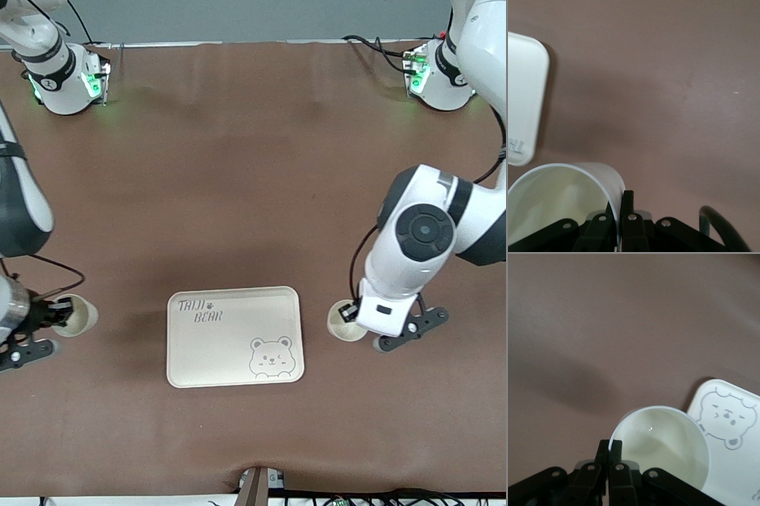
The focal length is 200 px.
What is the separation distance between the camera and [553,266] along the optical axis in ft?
1.037

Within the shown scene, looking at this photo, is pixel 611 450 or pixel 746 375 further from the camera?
pixel 746 375

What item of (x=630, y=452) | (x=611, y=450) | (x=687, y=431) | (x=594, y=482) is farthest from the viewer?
(x=630, y=452)

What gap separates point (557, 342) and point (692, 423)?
0.252 m

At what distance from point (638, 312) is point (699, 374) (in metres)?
0.145

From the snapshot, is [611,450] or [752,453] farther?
[752,453]

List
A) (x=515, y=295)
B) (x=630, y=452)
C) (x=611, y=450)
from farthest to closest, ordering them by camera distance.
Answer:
(x=515, y=295)
(x=630, y=452)
(x=611, y=450)

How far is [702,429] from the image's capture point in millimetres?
355

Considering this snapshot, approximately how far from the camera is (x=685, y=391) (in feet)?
1.143

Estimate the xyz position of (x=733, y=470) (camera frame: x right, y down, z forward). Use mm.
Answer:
(177, 160, 365)

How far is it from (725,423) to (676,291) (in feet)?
0.776

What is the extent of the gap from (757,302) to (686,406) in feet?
0.677

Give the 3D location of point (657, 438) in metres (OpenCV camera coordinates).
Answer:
(0.025, 0.062, 0.219)

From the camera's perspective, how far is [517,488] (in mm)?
96

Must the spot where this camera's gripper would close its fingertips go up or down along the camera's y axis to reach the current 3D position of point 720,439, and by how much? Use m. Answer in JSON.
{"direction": "down", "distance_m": 0.039}

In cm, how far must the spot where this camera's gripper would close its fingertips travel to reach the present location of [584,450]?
20.3

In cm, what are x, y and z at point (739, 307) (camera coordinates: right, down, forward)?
(17.2, -11.8, 34.2)

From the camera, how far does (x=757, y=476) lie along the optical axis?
0.369 metres

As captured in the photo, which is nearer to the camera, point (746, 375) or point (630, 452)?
point (630, 452)

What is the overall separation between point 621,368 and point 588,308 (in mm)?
111

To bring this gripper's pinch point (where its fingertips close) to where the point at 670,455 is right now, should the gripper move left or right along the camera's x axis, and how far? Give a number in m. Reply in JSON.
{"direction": "right", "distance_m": 0.054}

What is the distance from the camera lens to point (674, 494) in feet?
0.316

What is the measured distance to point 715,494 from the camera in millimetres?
367

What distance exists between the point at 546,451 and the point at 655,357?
248 mm

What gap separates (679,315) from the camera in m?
0.336

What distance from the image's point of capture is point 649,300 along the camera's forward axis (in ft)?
1.087

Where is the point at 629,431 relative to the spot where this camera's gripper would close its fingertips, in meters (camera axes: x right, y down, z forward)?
(0.014, -0.008, 0.060)
